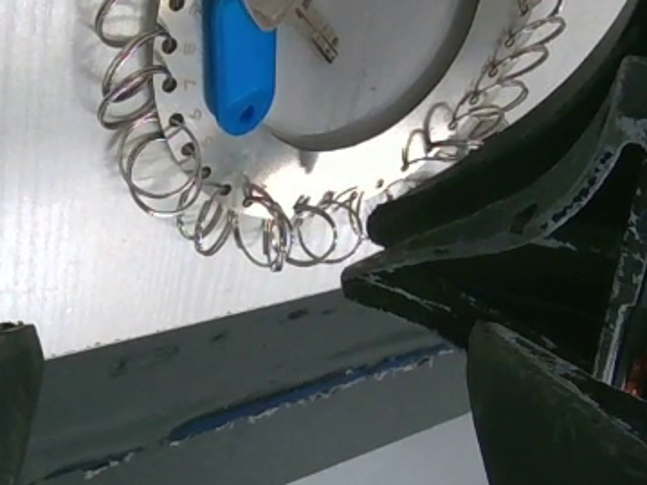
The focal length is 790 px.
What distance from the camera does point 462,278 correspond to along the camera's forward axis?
211 mm

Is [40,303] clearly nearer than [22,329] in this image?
No

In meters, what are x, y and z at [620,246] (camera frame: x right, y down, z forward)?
(0.062, 0.001, 0.169)

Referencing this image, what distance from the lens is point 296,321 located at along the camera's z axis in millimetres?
317

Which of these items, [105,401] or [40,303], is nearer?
[40,303]

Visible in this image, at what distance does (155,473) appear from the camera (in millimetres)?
319

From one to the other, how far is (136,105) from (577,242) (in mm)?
120

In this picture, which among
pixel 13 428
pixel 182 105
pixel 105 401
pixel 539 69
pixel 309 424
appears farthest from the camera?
pixel 309 424

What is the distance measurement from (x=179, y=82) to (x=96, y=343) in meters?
0.096

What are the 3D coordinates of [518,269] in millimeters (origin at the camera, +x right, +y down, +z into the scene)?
(48, 7, 198)

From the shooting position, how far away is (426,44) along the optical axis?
265mm

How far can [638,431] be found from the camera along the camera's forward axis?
9.3 centimetres

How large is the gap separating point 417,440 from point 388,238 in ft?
0.766

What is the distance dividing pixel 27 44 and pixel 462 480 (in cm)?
43.1

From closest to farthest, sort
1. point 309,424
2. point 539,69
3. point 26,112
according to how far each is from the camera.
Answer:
point 26,112 → point 539,69 → point 309,424

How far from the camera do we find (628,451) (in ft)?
0.288

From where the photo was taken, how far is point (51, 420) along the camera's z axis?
0.267 m

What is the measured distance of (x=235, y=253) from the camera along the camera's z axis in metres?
0.272

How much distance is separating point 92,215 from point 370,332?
0.163 metres

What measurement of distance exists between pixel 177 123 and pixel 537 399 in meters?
0.144

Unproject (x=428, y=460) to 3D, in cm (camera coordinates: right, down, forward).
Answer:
(6.2, 13.0, 47.6)

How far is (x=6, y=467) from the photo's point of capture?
0.126 meters

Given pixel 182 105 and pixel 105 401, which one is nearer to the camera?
pixel 182 105
